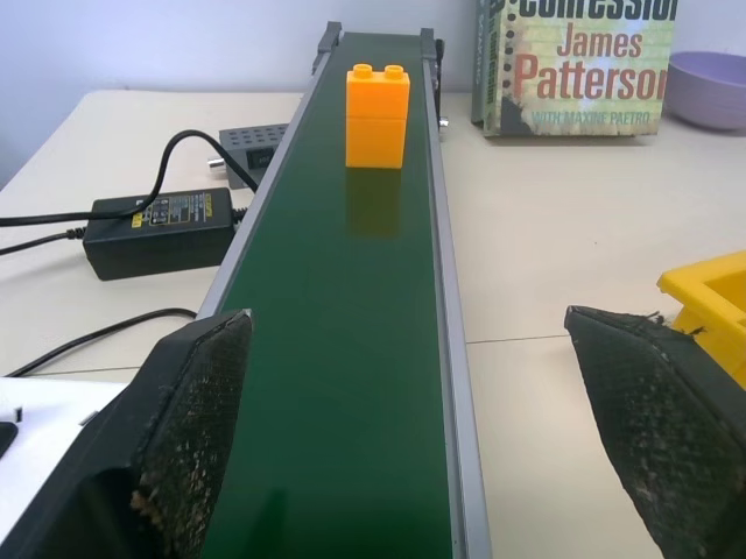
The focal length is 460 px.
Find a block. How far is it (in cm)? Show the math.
Location: (375, 115)
Endpoints: (377, 71), (377, 168)
Size in the image = 168 - 71 = 97 px
Actual size: about 5.0 cm
Depth = focal length * actual size / size in the image = 460 * 5.0 / 97 = 23.7 cm
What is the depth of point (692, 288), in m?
0.18
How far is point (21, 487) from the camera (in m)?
0.17
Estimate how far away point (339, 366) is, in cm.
14.9
